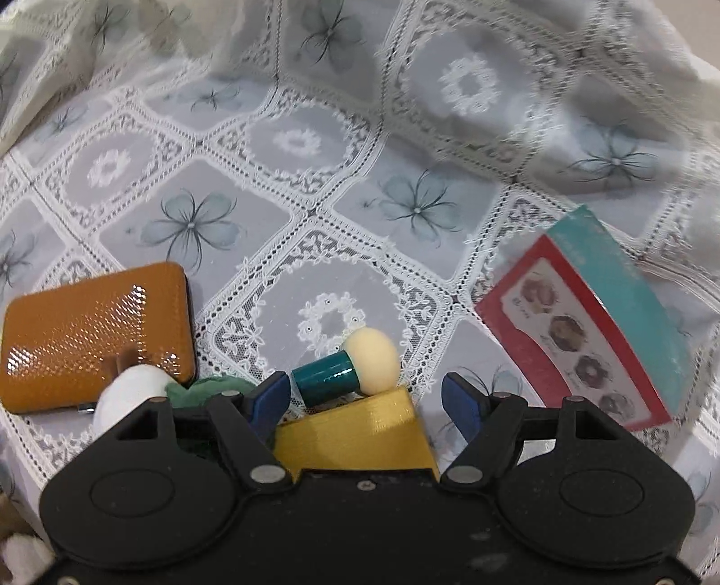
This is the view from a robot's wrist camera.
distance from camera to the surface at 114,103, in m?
Looks like 0.238 m.

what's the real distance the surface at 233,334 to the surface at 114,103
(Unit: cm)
Somewhere around 30.6 cm.

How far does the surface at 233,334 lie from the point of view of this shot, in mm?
Approximately 187 mm.

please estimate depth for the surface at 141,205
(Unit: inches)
Looks like 8.1 in.

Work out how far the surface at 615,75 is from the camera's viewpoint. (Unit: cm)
14.2 cm from the camera.

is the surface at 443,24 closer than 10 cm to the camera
no

